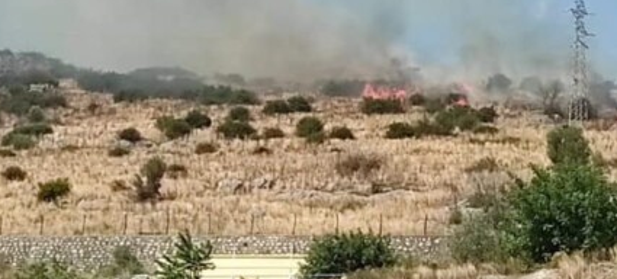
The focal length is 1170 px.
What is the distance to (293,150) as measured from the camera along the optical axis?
203ft

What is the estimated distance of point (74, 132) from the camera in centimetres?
7416

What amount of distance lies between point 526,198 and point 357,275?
3804 mm

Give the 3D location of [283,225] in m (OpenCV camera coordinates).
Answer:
(-0.86, 2.95, 40.13)

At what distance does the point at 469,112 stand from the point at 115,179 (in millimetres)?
30233

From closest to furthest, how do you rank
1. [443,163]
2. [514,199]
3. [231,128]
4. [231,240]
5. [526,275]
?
[526,275] → [514,199] → [231,240] → [443,163] → [231,128]

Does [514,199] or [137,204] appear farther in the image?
[137,204]

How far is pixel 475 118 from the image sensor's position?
244 ft

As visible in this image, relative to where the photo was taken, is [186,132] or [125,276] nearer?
[125,276]

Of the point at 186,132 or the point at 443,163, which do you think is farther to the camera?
the point at 186,132

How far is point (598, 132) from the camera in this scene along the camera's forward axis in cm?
7025

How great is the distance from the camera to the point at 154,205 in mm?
46313

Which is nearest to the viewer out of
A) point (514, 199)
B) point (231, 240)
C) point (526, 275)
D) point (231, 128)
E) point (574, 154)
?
point (526, 275)

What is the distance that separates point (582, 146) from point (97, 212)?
63.6 ft

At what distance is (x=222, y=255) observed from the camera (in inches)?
1393

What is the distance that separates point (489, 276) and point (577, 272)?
154 centimetres

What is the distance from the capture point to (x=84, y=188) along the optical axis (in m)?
50.3

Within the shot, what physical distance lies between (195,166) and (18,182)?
894 cm

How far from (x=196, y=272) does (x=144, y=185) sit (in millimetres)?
35023

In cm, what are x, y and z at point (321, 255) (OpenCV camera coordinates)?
(32, 296, 3025)

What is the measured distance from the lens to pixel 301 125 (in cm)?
6890

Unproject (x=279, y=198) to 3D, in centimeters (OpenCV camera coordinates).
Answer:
(-121, 242, 4836)

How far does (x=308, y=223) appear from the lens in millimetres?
40339
